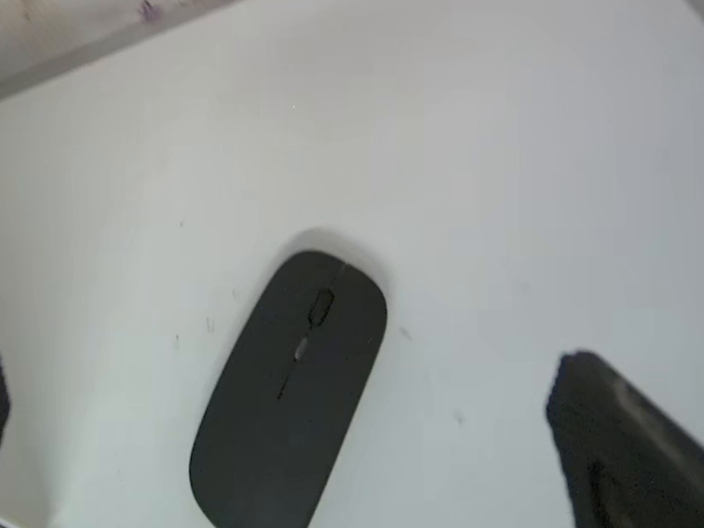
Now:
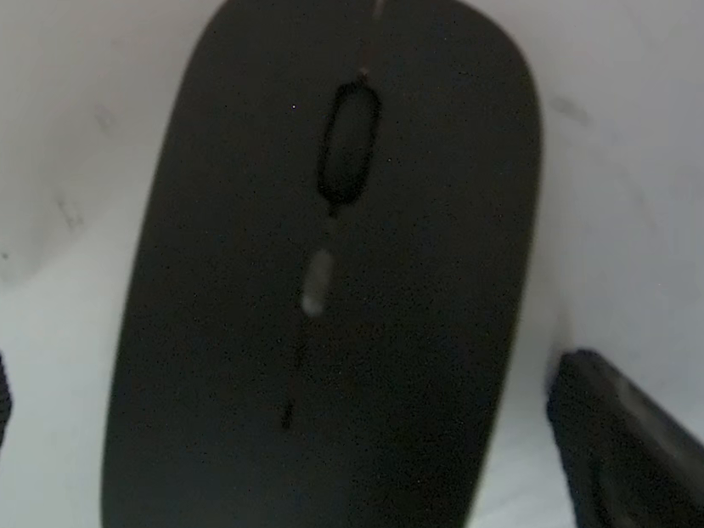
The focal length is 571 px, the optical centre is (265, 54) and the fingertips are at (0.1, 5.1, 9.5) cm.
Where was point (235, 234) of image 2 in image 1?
[277, 331]
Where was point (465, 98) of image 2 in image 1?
[362, 307]
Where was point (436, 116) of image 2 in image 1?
[351, 310]
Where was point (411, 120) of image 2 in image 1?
[342, 308]
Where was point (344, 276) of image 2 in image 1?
[308, 356]
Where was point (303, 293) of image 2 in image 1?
[295, 351]
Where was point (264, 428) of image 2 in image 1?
[269, 407]
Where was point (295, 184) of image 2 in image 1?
[299, 317]
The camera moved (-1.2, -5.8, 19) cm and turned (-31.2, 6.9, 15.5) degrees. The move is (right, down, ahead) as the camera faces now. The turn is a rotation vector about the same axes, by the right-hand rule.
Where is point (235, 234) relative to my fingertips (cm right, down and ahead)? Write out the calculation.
Match in image 1: (277, 331)
Lens distortion: small, but non-square pixels can throw off triangulation
Estimated depth ≈ 8.6 cm
Right of the camera ≈ -0.4 cm
Down from the camera ≈ 2.5 cm
Offset = (right, down, depth) - fingertips = (-0.4, 2.5, 8.6) - (0.1, 5.1, 9.5) = (-0.5, -2.6, -0.9) cm
Between the fingers? no
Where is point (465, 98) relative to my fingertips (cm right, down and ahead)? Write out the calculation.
Match in image 1: (362, 307)
Lens distortion: small
With the camera's turn undone = (362, 307) rotated by (31.2, -6.9, -15.5) degrees = (305, -40)
Shift in x = 305 - 465 = -160 px
Pixels from centre = 305 - 265 = 40 px
Depth = (focal length · move right - pixels from centre · move ahead) / shift = (571 · (-1.2) - 40 · 19) / (-160) = (-685.2 - 760) / (-160) = -1445.2 / (-160) = 9.0 cm
Right of the camera = (x - centre x) · depth / focal length = (465 - 265) · 9.0 / 571 = 3.2 cm
Down from the camera = (y - centre y) · depth / focal length = (98 - 54) · 9.0 / 571 = 0.7 cm
Offset = (right, down, depth) - fingertips = (3.2, 0.7, 9.0) - (0.1, 5.1, 9.5) = (3.1, -4.4, -0.5) cm
Between the fingers? no
